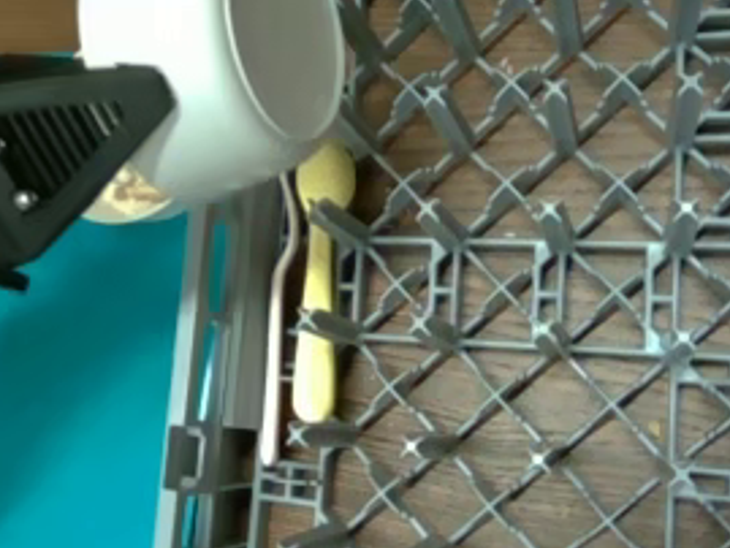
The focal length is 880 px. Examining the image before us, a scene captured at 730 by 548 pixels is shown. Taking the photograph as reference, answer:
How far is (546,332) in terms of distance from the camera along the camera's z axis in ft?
1.412

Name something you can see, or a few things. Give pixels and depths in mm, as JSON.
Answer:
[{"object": "white bowl", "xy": [202, 36], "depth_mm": 281}]

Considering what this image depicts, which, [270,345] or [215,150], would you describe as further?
[270,345]

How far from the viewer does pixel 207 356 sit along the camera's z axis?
1.391ft

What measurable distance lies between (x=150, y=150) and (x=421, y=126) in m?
0.218

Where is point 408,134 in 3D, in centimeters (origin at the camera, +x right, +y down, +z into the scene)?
(2.2, -7.6, 48.8)

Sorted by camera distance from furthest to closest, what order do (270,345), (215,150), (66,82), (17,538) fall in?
(17,538)
(270,345)
(215,150)
(66,82)

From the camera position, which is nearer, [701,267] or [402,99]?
[701,267]

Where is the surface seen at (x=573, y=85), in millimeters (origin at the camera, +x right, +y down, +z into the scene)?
(106, -97, 469)

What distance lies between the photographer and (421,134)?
48.6 centimetres

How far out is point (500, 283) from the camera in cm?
45.9

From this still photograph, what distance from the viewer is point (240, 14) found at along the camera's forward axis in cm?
29.1

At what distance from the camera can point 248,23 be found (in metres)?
0.294

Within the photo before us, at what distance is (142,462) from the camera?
50.3cm

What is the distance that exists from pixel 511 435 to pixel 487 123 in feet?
0.527

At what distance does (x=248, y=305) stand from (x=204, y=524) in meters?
0.111

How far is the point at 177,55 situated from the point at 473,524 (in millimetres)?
274

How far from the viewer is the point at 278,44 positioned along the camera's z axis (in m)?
0.311
